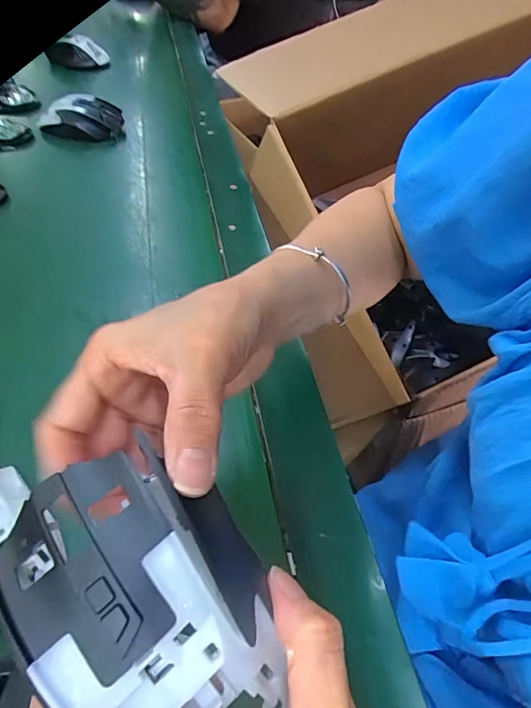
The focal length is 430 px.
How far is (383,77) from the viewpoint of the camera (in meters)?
0.518

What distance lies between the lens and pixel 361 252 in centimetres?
31.0

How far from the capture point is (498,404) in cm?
22.1

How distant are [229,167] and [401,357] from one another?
327 mm

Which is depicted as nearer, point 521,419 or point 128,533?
point 128,533

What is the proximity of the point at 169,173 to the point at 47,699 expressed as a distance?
0.541 m

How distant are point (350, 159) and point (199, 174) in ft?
0.810

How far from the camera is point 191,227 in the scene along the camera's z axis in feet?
1.591

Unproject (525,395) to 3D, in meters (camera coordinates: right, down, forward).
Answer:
(0.122, 0.019, 0.203)

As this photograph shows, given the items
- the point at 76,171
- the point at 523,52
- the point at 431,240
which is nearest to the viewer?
the point at 431,240

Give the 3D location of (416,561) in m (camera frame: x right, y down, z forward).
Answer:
(0.077, 0.106, 0.221)

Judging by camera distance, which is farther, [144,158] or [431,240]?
[144,158]

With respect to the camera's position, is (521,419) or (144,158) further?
(144,158)

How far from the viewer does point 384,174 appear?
2.365 feet

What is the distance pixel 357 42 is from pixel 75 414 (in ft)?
2.736

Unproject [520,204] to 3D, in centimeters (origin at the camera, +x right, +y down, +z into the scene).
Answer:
(11.5, -6.7, 19.4)

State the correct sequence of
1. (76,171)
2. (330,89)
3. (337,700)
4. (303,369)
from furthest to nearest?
(330,89) → (76,171) → (303,369) → (337,700)

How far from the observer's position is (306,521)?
0.279 metres

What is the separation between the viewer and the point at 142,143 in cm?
57.7

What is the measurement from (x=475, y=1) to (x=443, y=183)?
856 mm

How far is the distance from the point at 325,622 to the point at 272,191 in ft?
1.557

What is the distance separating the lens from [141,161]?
21.84 inches

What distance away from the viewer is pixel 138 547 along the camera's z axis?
13.8 cm
